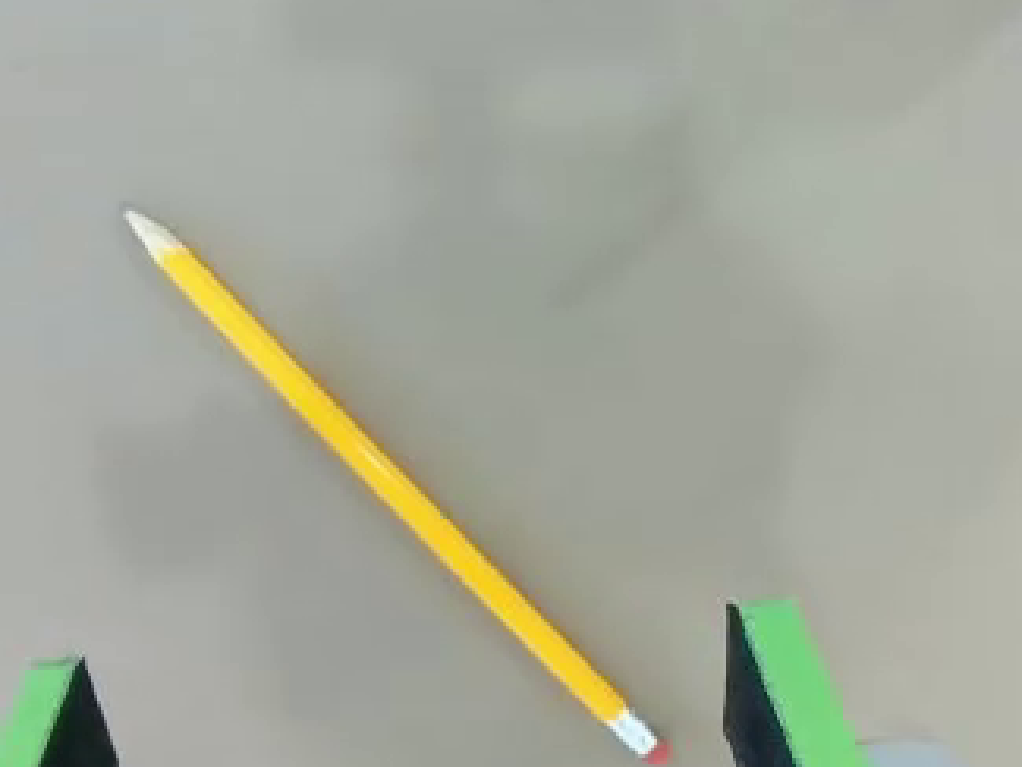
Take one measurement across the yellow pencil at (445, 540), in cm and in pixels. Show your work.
True size ≈ 18.9 cm
Endpoints: (128, 212), (659, 761)
Size in the image = √((659 − 128)² + (761 − 212)²) = 764 px
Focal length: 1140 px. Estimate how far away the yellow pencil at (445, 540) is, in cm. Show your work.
Depth = focal length × true size / size in the image = 1140 × 18.9 / 764 = 28.2 cm
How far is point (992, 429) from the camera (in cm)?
25.4
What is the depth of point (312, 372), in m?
0.27
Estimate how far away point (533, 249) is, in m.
0.26
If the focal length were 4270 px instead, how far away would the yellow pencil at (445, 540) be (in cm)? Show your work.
Depth = focal length × true size / size in the image = 4270 × 18.9 / 764 = 105.6 cm
